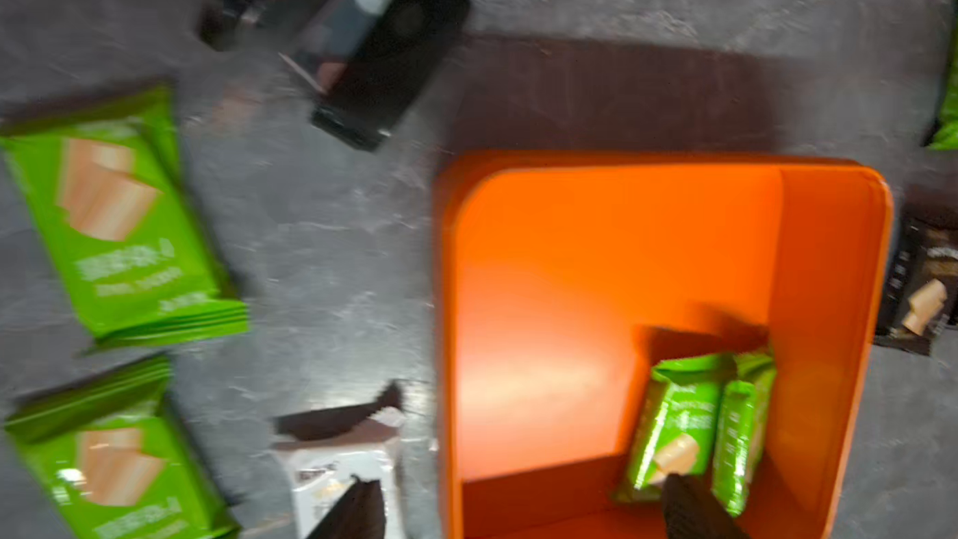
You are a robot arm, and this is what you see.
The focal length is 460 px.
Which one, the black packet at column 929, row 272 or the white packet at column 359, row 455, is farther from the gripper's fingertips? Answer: the black packet
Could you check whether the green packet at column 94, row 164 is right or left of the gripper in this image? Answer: left
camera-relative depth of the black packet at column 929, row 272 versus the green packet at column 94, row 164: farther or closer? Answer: farther
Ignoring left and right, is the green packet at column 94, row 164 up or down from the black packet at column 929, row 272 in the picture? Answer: up
